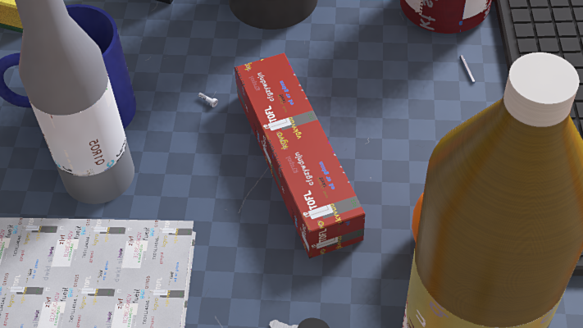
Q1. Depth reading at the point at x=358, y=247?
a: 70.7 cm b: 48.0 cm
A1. a

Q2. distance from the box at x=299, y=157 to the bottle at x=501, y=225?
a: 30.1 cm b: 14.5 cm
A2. a

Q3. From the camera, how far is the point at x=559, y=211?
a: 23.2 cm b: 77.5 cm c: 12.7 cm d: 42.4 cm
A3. d

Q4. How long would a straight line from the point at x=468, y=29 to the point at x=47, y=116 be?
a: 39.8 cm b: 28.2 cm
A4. a

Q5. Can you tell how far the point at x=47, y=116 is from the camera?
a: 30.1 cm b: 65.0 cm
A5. b

